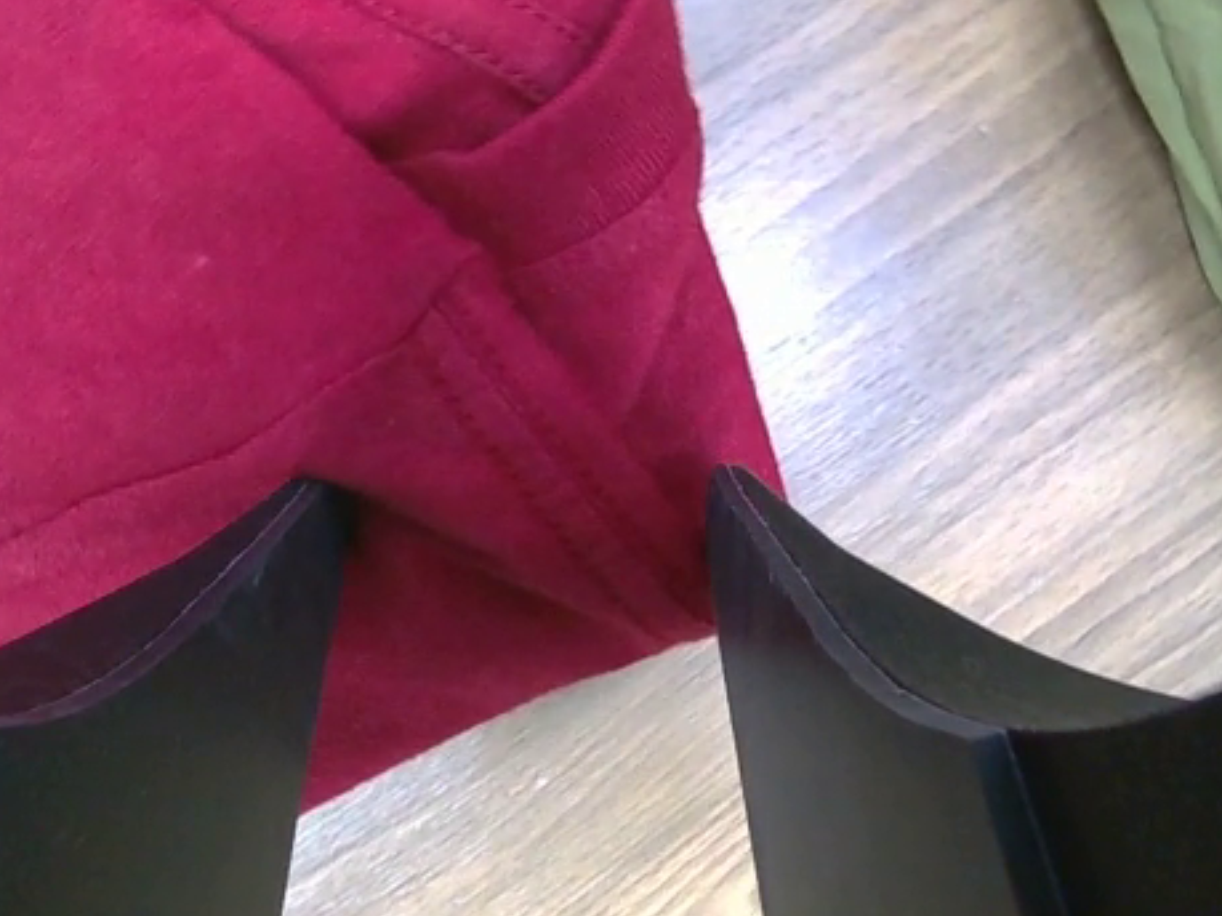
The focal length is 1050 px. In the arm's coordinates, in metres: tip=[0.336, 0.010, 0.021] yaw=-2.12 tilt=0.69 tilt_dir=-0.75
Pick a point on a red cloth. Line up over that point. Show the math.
Red cloth: at (211, 126)
Spot straight below the gripper: (520, 492)
Gap right in the image ≈ -0.039 m
Gap up in the image ≈ 0.052 m
Image right, in the arm's axes = (cos(yaw), sin(yaw)) = (cos(-2.12), sin(-2.12)) = (-0.522, -0.853)
Image up, in the arm's axes = (-sin(yaw), cos(yaw)) = (0.853, -0.522)
Move = gap right × image right + gap up × image up = -0.039 × (-0.522, -0.853) + 0.052 × (0.853, -0.522) = (0.065, 0.006) m
New position = tip + move = (0.336, 0.010) + (0.065, 0.006) = (0.401, 0.016) m
Length of the move = √(0.065² + 0.006²) = 0.065 m
Lined up already (within 0.02 m)? 0.065 ≥ 0.02, so no
